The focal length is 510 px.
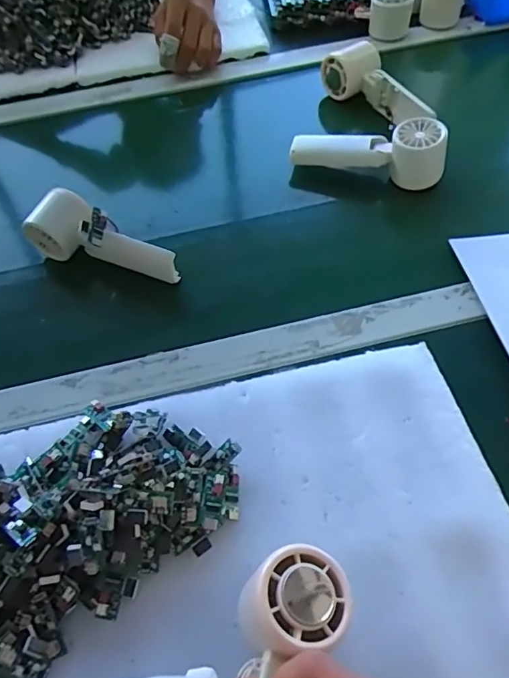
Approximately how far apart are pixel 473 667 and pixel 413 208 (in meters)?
0.444

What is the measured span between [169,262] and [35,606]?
29.5 cm

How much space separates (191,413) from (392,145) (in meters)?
0.365

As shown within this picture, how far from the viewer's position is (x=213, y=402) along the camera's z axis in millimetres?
406

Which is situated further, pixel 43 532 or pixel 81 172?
pixel 81 172

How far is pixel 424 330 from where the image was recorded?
1.553ft

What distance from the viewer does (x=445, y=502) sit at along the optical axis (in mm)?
364

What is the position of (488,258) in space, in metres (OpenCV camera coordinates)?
(0.223, -0.077, 0.493)

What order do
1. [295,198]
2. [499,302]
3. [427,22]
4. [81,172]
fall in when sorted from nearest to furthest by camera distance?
[499,302] → [295,198] → [427,22] → [81,172]

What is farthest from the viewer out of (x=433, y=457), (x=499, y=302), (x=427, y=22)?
(x=427, y=22)

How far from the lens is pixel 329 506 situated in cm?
36.3

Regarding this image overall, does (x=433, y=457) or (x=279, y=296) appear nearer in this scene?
(x=433, y=457)

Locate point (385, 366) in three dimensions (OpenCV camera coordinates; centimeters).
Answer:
(10.7, 2.2, 42.0)

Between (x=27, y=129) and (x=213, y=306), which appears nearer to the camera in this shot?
(x=213, y=306)

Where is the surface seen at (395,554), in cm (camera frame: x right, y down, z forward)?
(9.4, 14.4, 34.5)

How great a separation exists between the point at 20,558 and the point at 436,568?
267mm

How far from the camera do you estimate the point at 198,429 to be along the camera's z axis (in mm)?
388

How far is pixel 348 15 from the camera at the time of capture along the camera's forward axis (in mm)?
738

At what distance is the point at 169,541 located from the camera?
0.345 m

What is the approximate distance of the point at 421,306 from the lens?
483 millimetres

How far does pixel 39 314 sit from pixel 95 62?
400 millimetres

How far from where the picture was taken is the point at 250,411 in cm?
40.1

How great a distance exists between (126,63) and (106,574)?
2.279 feet
